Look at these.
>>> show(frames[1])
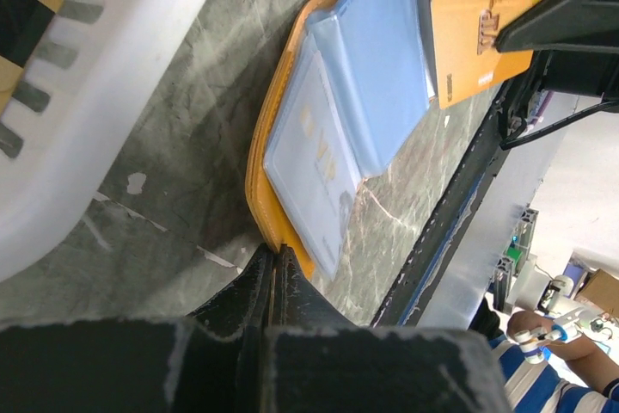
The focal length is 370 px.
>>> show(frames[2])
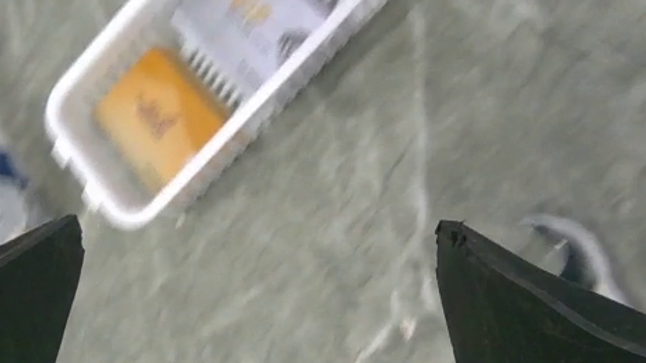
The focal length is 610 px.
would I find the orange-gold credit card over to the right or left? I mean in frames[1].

right

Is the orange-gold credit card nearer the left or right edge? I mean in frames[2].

left

